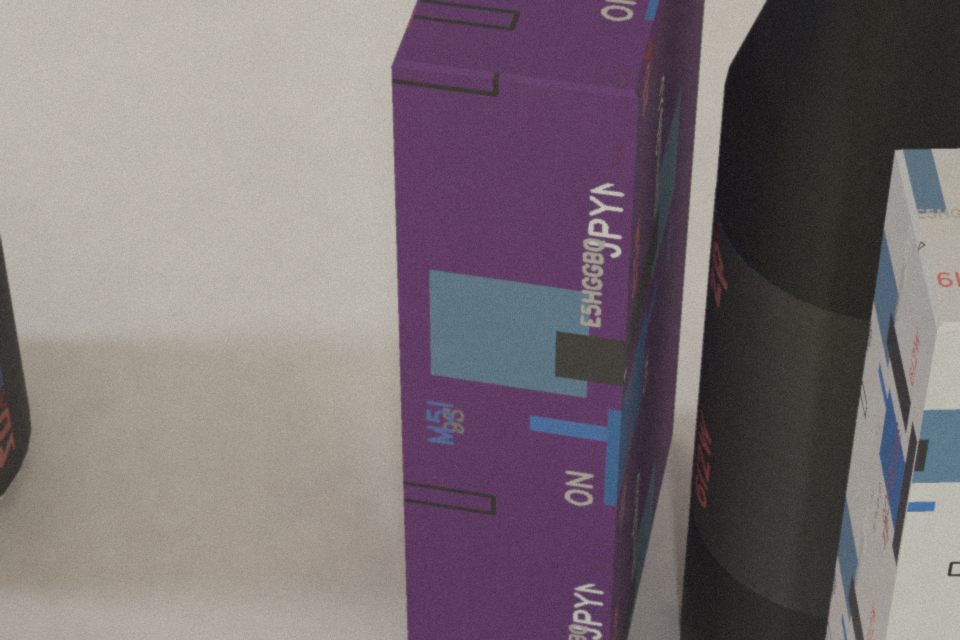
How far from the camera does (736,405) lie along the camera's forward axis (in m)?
0.454

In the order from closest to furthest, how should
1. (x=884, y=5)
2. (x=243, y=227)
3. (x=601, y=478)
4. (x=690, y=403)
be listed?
(x=884, y=5) < (x=601, y=478) < (x=690, y=403) < (x=243, y=227)

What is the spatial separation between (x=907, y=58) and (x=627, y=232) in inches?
2.04

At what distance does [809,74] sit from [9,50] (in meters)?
0.316

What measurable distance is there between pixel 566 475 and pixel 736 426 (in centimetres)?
3.2

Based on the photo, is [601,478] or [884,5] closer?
[884,5]

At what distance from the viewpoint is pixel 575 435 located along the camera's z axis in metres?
0.443

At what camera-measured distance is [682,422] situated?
56.7 cm

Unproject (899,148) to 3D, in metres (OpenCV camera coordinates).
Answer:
(0.066, -0.027, 0.402)

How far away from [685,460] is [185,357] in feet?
0.381

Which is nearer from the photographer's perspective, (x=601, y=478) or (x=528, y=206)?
(x=528, y=206)

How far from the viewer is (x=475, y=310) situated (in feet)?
1.403

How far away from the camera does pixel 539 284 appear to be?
42.1cm

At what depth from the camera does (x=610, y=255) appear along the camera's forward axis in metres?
0.413

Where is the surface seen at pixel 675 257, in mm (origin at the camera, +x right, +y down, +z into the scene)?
(38, -12, 502)

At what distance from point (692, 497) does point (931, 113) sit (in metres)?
0.117

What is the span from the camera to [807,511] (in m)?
0.456

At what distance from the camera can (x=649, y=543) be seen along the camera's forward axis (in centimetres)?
54.0

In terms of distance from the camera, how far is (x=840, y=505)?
45.2cm

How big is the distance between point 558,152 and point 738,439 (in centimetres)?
8.2

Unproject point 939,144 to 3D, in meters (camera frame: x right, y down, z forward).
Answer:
(0.072, -0.027, 0.401)

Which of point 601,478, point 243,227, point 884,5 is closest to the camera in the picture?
point 884,5

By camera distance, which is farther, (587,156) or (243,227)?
(243,227)
